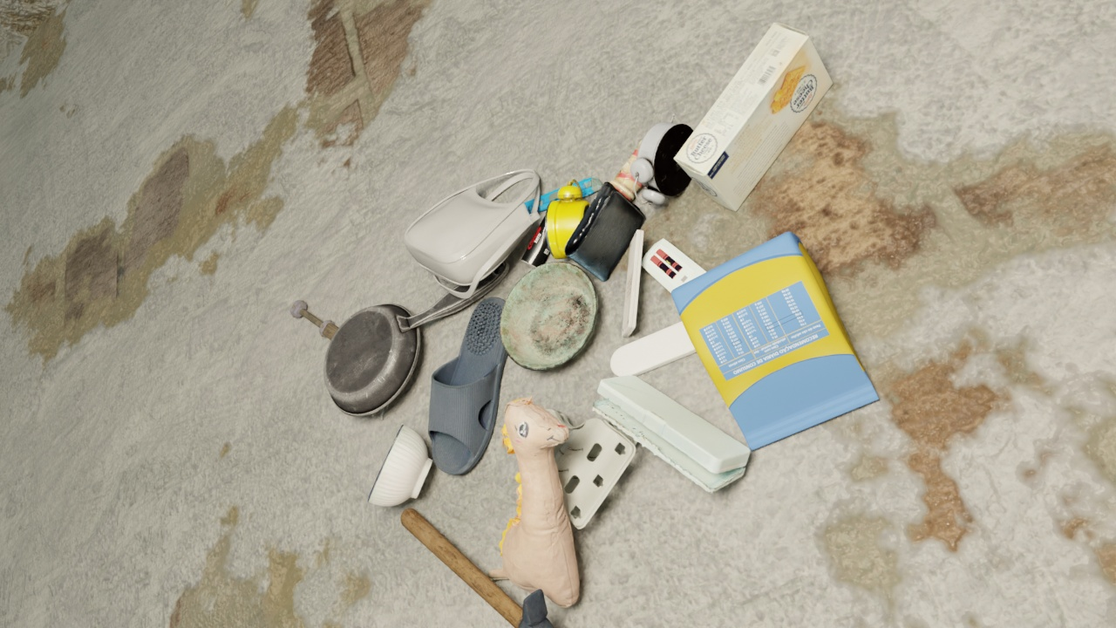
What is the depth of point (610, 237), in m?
1.06
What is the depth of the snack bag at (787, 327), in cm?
91.0
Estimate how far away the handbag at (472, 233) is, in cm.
119.7
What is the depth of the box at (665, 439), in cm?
95.0
